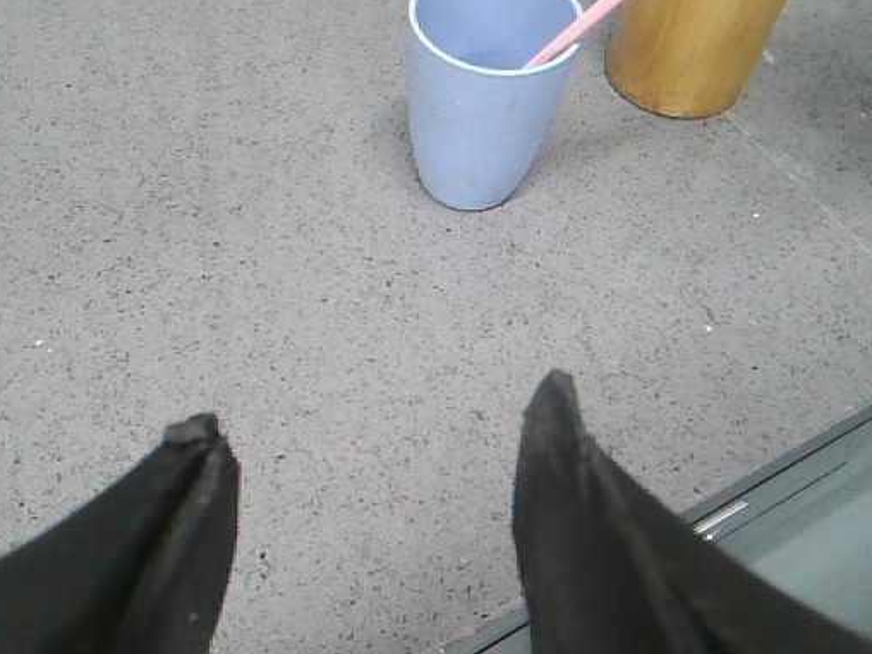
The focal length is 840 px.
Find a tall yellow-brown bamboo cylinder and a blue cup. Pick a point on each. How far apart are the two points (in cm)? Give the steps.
Tall yellow-brown bamboo cylinder: at (690, 33), depth ≈ 44.9 cm
Blue cup: at (484, 16), depth ≈ 41.1 cm
Offset in the image plane ≈ 11.3 cm
Depth offset = 44.9 - 41.1 = 3.8 cm
Distance = √(offset in the image plane² + depth offset²) = √(11.3² + 3.8²) = 11.9 cm
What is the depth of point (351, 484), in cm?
35.6
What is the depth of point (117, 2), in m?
0.534
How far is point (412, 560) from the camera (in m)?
0.339
